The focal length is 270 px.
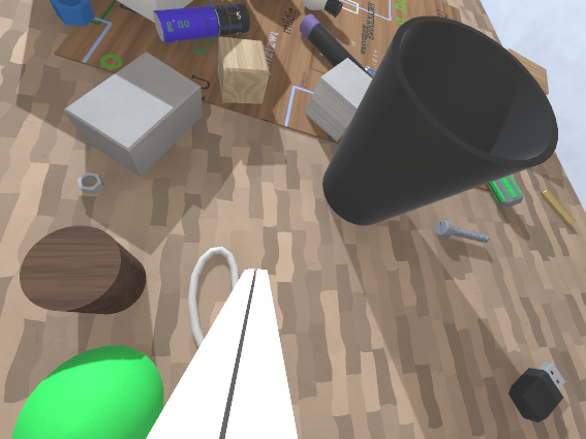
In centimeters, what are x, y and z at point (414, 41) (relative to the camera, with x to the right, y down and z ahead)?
(5.3, -7.8, 11.7)

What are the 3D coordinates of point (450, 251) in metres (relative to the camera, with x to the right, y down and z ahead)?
(0.109, 0.022, 0.191)

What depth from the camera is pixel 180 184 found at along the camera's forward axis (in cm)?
15.2

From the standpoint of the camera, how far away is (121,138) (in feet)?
0.41

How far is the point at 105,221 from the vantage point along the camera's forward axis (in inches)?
5.25

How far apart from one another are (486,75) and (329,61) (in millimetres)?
128

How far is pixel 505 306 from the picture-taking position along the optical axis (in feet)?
0.62

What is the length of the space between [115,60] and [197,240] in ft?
0.44

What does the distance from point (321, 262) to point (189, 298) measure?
76mm

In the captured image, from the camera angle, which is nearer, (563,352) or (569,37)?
(563,352)

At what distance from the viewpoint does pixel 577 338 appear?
0.20 metres

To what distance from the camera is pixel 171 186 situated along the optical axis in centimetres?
15.0

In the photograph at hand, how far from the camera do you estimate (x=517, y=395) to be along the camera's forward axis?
16.0 cm

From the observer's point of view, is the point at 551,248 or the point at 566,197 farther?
the point at 566,197

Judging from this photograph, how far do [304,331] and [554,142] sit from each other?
0.440 ft

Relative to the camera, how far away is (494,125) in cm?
12.9
